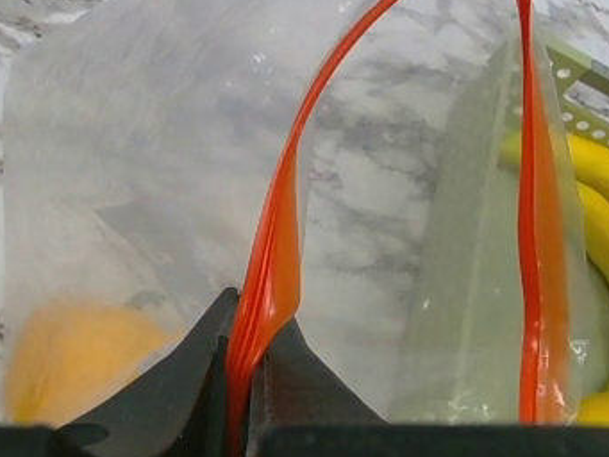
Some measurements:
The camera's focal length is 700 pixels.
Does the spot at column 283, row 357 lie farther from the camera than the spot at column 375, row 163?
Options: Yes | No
No
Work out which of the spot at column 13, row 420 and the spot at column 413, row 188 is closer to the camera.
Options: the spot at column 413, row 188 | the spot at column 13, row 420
the spot at column 13, row 420
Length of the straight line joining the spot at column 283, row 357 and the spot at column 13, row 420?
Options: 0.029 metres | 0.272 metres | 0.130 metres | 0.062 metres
0.272 metres
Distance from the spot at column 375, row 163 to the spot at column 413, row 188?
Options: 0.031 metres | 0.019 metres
0.031 metres
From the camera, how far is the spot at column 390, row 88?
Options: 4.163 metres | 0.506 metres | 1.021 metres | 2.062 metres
0.506 metres
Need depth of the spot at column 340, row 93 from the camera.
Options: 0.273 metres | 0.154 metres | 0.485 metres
0.485 metres
